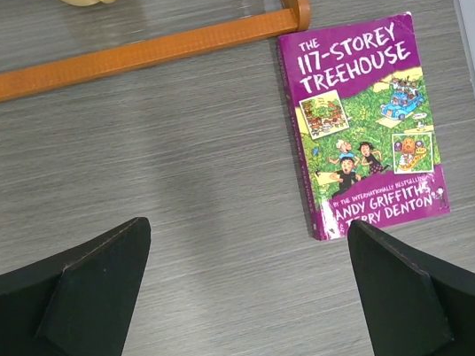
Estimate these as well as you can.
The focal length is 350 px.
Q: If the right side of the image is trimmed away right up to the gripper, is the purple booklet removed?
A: Yes.
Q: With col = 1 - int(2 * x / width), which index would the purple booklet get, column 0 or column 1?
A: Column 0.
